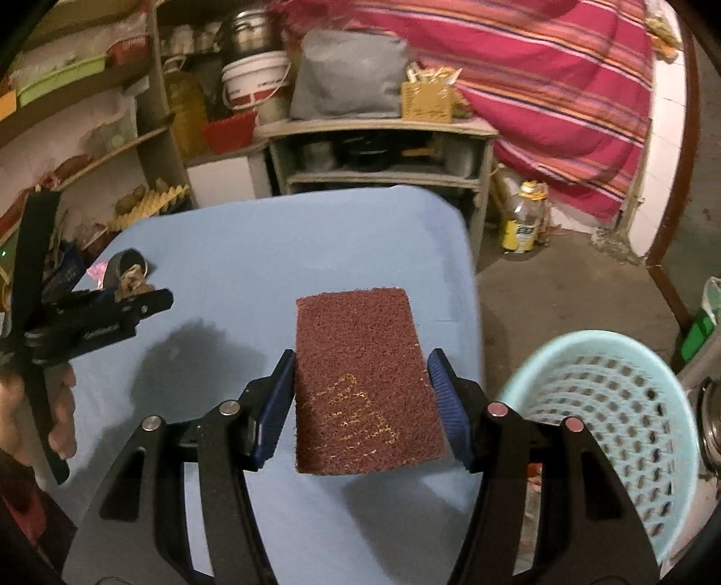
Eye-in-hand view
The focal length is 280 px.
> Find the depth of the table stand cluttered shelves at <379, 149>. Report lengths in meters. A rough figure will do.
0.88 m
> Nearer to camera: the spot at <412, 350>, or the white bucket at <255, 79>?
the spot at <412, 350>
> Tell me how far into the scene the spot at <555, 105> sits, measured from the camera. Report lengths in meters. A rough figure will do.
0.78 m
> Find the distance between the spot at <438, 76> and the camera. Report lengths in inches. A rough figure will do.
26 in
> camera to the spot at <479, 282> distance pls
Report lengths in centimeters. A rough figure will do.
99 cm
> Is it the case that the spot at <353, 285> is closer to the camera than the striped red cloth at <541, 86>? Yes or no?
yes
